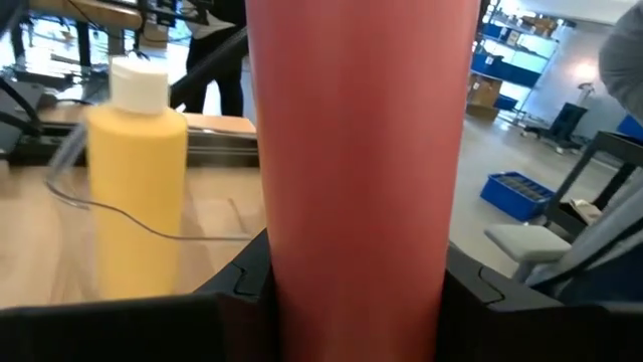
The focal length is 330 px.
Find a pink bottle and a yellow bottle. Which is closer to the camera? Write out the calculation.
Pink bottle: at (360, 60), depth ~ 5.0 cm
Yellow bottle: at (137, 130), depth ~ 16.0 cm
Depths: 5.0 < 16.0
Closer: pink bottle
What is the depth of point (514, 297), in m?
0.060
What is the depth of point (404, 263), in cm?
6.3
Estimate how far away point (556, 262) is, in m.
0.645
